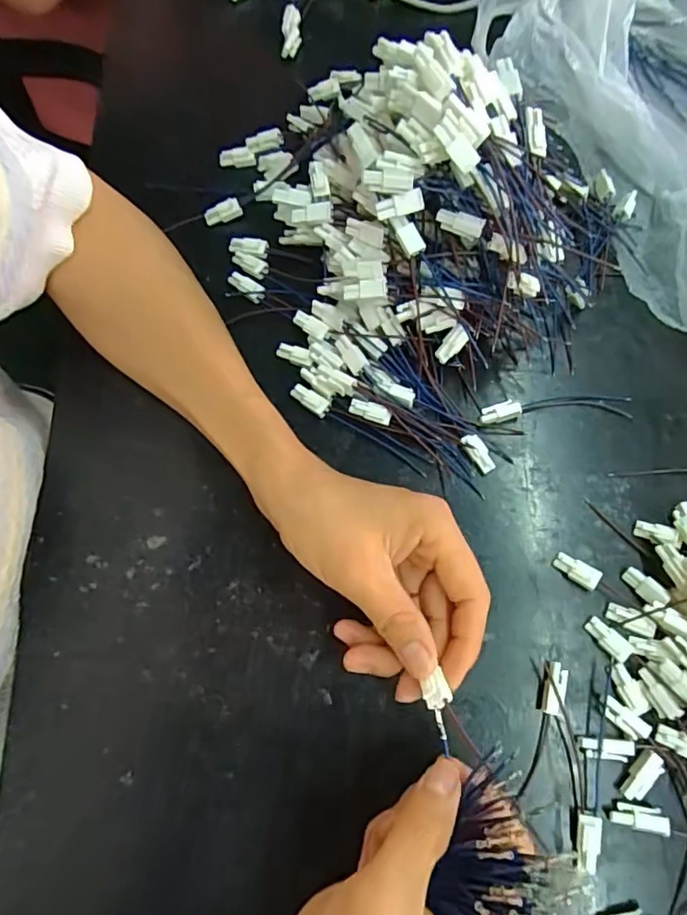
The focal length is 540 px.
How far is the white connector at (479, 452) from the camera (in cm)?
31.5
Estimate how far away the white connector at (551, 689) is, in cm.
27.7
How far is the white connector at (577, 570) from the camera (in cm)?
29.6
